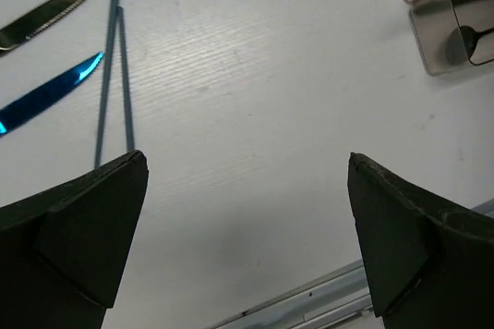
Figure out the distance from the fingertips to the blue knife located at (22, 110). Tell me briefly.

My estimate: 0.257 metres.

Which way must you shift to be aligned with the black spoon located at (474, 36): left or right? Tell me briefly.

right

how far do I still have to push forward to be even with the black spoon located at (474, 36)
Tell me briefly.

About 0.229 metres.

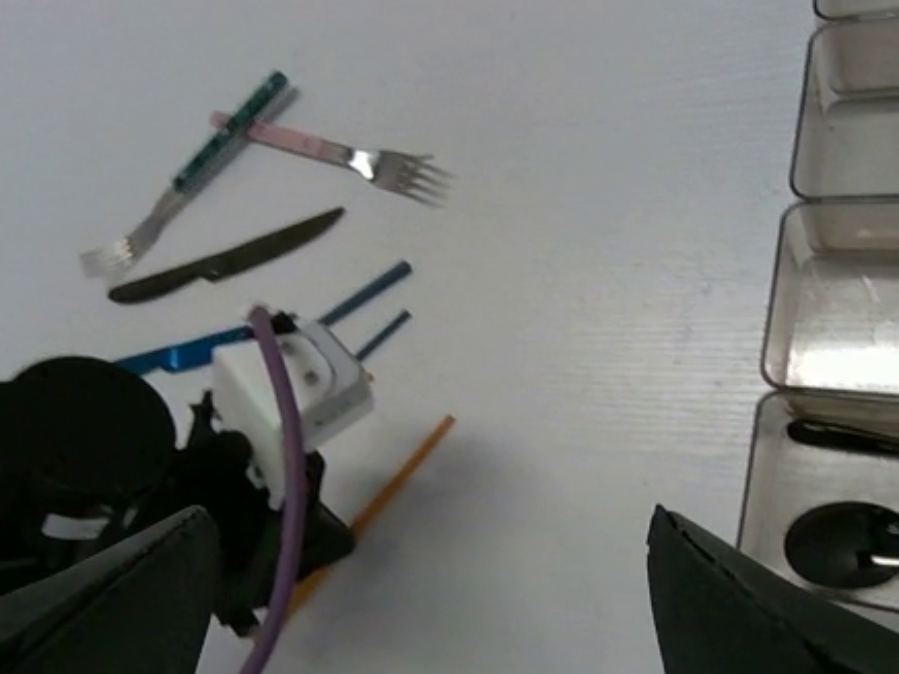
Figure out the distance from the fingertips to the black knife located at (256, 252). Tell me briefly.

My estimate: 0.443 metres.

Which way must you shift to be aligned with the black spoon located at (848, 545): left or right? Tell me briefly.

right

how far do I still have to push forward to be even with the black spoon located at (848, 545)
Tell me briefly.

About 0.094 metres.

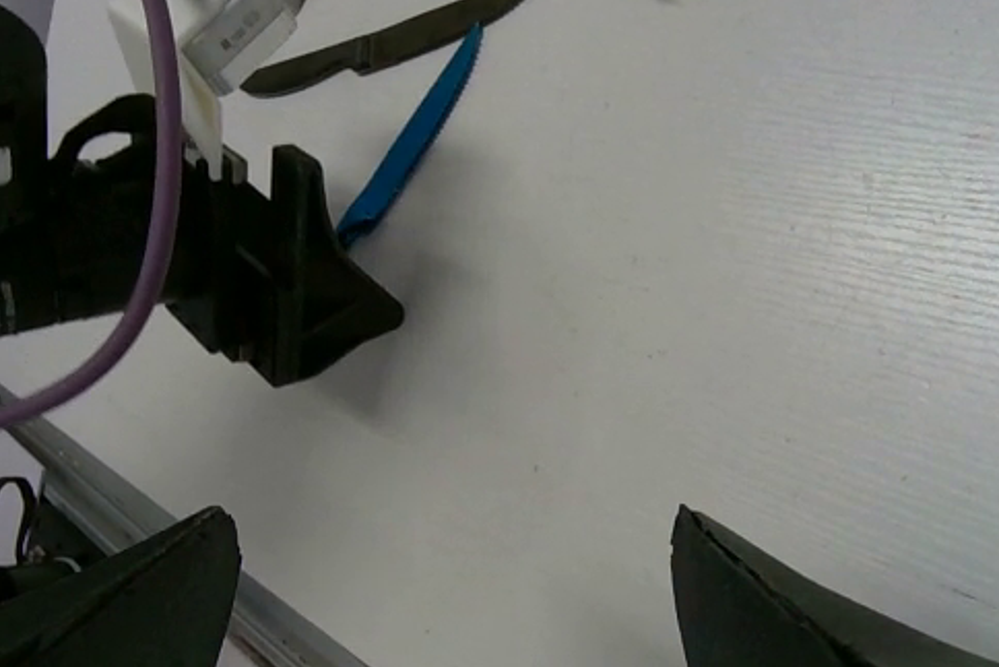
Figure out the distance from the fingertips to the black knife located at (370, 52). Tell me briefly.

My estimate: 0.361 metres.

